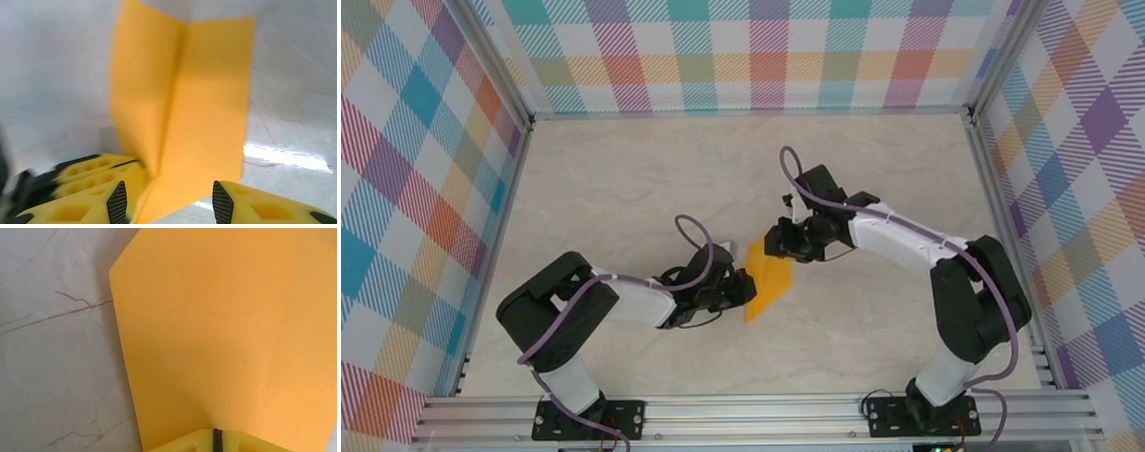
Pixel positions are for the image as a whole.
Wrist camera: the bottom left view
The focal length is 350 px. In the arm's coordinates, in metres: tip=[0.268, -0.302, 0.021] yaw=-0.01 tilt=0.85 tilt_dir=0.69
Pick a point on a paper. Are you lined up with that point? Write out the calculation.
Paper: pixel (238, 298)
Going straight down, the gripper lands at: (206, 443)
Gap right in the image ≈ 0.002 m
Gap up in the image ≈ 0.040 m
Image right, in the arm's axes = (cos(yaw), sin(yaw)) = (cos(-0.01), sin(-0.01)) = (1.000, -0.010)
Image up, in the arm's axes = (-sin(yaw), cos(yaw)) = (0.010, 1.000)
Move = gap right × image right + gap up × image up = 0.002 × (1.000, -0.010) + 0.040 × (0.010, 1.000) = (0.002, 0.040) m
New position = tip + move = (0.268, -0.302) + (0.002, 0.040) = (0.270, -0.262) m
Length of the move = √(0.002² + 0.040²) = 0.040 m
Lined up (within 0.02 m)? 0.040 ≥ 0.02, so no
